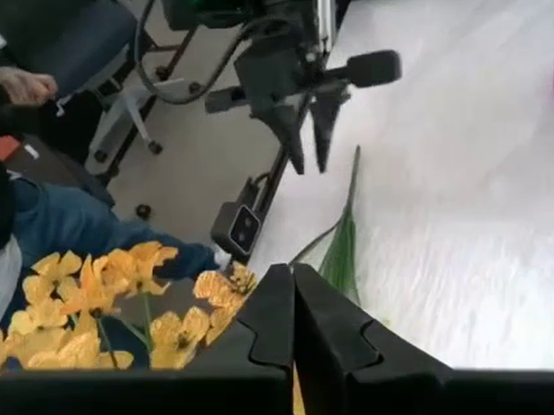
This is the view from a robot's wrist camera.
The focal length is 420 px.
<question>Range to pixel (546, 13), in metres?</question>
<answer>I'd estimate 0.50 metres.</answer>
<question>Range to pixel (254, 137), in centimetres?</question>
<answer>186 centimetres or so.</answer>
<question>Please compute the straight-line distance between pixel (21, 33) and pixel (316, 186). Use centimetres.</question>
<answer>Approximately 190 centimetres.</answer>
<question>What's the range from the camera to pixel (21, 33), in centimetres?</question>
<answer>Estimated at 179 centimetres.</answer>
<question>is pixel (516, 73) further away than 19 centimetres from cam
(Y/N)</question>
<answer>Y</answer>
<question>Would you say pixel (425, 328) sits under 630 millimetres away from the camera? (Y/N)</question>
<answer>Y</answer>
